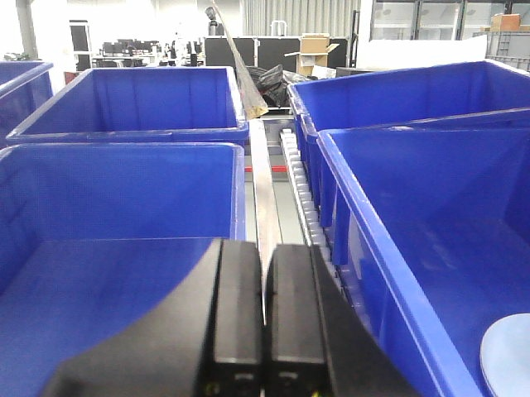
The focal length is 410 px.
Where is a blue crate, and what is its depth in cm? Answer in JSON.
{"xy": [131, 103], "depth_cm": 103.5}
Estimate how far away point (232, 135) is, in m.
0.62
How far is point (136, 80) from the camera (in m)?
1.02
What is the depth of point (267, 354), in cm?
7.8
